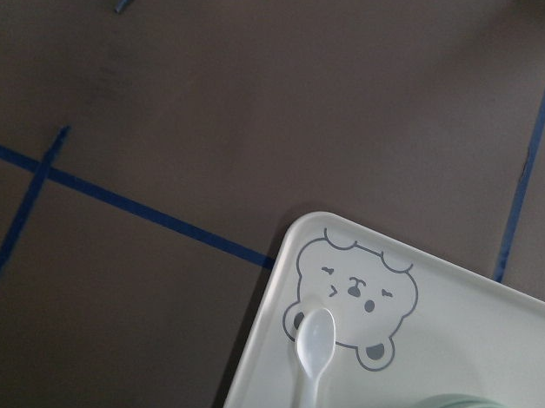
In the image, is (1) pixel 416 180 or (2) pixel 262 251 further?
(1) pixel 416 180

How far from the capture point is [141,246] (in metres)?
0.334

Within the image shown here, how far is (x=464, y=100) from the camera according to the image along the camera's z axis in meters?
0.388

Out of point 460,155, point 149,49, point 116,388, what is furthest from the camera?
point 460,155

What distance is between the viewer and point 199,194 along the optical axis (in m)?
0.345

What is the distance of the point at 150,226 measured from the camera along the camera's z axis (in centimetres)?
33.7

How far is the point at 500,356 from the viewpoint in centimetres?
36.2

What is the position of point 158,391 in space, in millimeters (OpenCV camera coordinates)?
(-91, 150, 322)

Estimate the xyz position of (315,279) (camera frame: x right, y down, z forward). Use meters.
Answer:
(0.037, 0.065, 0.347)

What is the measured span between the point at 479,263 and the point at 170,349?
0.928 feet

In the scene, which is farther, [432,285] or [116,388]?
[432,285]

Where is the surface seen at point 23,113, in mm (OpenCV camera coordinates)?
(-206, -75, 333)

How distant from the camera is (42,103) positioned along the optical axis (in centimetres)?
33.6

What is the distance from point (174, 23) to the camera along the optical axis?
1.176 ft

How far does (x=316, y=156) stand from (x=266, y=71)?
0.089 meters

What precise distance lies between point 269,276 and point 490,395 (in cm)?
22.5

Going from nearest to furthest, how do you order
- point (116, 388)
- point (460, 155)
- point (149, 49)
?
1. point (116, 388)
2. point (149, 49)
3. point (460, 155)

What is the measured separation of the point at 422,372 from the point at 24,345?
12.94 inches

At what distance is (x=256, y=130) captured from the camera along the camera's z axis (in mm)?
358

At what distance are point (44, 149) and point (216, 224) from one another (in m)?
0.154

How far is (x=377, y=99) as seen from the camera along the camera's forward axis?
0.376 metres

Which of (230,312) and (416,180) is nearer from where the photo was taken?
(230,312)

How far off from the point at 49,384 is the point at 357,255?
270mm
